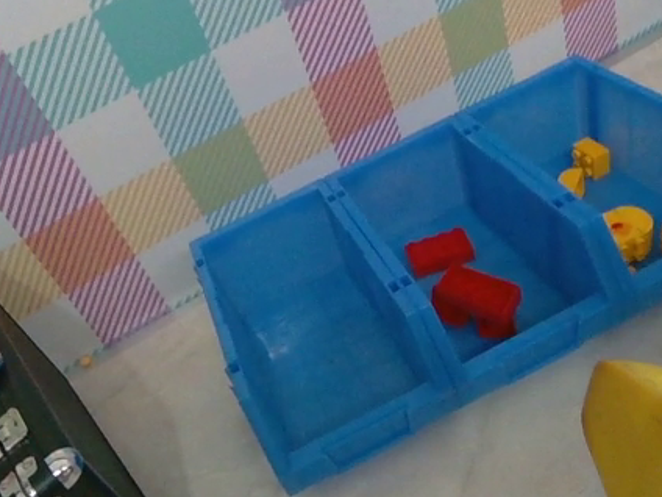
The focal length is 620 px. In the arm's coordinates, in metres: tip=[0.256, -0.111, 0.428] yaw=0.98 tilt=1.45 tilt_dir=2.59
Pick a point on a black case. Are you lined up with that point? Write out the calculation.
Black case: pixel (46, 475)
Where the gripper would land if lowered straight down: below the image
Error right in the image ≈ -0.197 m
Error up in the image ≈ 0.128 m
Image right, in the arm's axes = (cos(yaw), sin(yaw)) = (cos(0.98), sin(0.98)) = (0.557, 0.830)
Image up, in the arm's axes = (-sin(yaw), cos(yaw)) = (-0.830, 0.557)
Move = error right · image right + error up · image up = -0.197 · (0.557, 0.830) + 0.128 · (-0.830, 0.557) = (-0.216, -0.092) m
Goal = tip + move = (0.256, -0.111) + (-0.216, -0.092) = (0.040, -0.203) m
Length of the move = √((-0.216)² + (-0.092)²) = 0.235 m
Lined up (within 0.02 m)? 0.235 ≥ 0.02, so no
